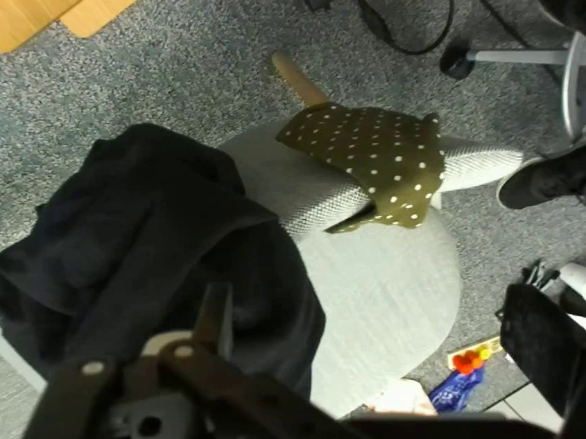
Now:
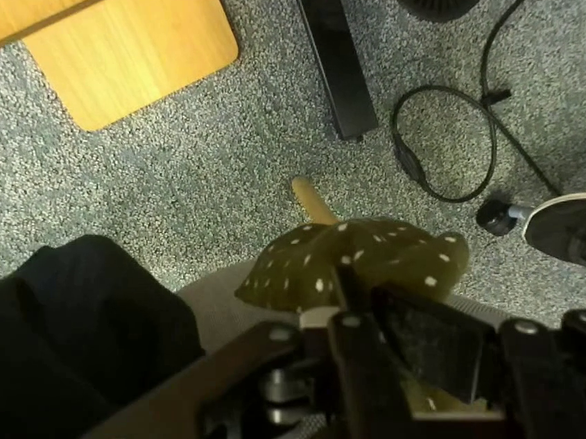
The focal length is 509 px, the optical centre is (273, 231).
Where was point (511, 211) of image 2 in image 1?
[468, 55]
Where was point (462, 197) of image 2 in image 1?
[426, 48]
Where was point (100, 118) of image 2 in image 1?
[92, 23]
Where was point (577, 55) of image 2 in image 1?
out of view
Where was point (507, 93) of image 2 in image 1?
out of view
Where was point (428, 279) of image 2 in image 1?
moved
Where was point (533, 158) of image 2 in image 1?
[489, 0]
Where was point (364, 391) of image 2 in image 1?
on the gripper
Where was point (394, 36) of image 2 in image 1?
out of view
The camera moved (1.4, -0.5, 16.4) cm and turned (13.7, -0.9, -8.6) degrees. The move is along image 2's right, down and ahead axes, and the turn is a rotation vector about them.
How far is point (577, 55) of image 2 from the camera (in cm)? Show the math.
Same point in image 1: out of view, so can't triangulate
Depth by eye: about 103.5 cm
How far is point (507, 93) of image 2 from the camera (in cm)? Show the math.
Same point in image 1: out of view, so can't triangulate
Depth by eye: about 101.2 cm
